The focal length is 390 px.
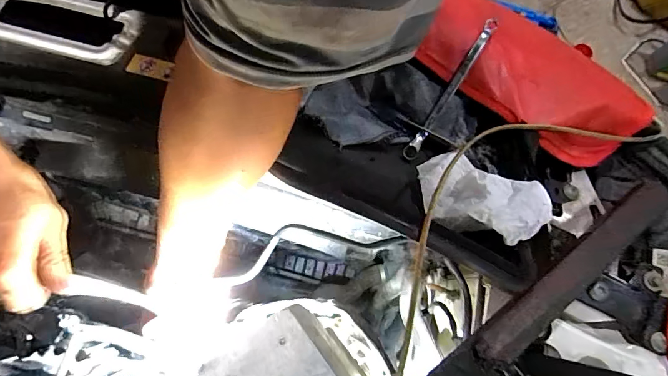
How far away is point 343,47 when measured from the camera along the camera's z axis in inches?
9.43

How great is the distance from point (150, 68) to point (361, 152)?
0.822 ft

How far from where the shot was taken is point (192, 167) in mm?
292

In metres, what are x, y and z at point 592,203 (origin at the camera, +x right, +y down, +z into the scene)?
(0.282, 0.017, 0.424)

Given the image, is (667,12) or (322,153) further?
(667,12)

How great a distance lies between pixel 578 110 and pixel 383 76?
205mm

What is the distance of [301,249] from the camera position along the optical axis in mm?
705

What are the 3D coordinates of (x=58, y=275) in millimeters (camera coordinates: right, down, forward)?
(-203, 65, 287)

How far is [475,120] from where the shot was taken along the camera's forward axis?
1.343 feet

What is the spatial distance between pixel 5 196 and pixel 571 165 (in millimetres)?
497

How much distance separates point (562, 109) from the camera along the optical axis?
0.401 m

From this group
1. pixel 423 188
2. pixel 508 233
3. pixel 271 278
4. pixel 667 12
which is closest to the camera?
pixel 508 233

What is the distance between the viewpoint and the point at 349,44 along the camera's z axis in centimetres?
23.8

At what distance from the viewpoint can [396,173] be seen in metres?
0.385

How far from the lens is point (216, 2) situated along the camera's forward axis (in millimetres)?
210

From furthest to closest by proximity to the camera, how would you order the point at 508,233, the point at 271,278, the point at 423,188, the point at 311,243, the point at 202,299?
the point at 271,278, the point at 311,243, the point at 202,299, the point at 423,188, the point at 508,233

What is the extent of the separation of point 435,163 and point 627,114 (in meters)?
0.217

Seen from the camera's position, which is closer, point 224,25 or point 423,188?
point 224,25

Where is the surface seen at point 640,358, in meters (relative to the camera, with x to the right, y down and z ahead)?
(0.279, 0.156, 0.354)

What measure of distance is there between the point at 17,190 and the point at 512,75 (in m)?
0.438

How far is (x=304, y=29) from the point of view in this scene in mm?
221

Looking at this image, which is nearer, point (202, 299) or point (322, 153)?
point (322, 153)

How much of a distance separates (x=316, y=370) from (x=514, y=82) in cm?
33.7
